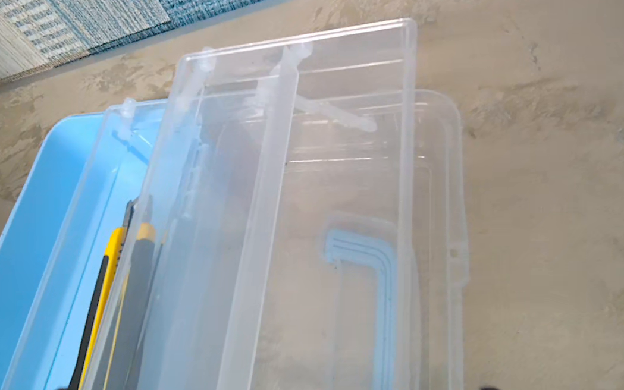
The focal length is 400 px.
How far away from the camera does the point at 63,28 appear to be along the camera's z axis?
483 millimetres

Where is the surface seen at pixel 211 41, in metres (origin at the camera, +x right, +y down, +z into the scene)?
(-0.109, -0.154, 0.420)

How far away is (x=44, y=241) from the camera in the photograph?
0.319 m

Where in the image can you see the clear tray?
(329,84)

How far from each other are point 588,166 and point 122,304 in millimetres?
286

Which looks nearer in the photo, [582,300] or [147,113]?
[582,300]

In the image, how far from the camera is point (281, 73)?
20.1 centimetres

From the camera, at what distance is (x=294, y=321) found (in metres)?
0.274

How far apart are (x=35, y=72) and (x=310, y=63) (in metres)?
0.510

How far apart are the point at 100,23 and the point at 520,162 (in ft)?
1.584

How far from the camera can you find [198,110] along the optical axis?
0.223 meters

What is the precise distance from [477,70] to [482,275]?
0.488 feet

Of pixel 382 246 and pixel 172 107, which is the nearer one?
pixel 172 107

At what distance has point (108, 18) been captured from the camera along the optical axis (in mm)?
474

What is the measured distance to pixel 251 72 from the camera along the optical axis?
0.209m

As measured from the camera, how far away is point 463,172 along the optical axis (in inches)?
11.16

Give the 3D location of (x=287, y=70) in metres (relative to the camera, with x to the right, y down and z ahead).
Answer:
(-0.013, -0.058, 0.200)
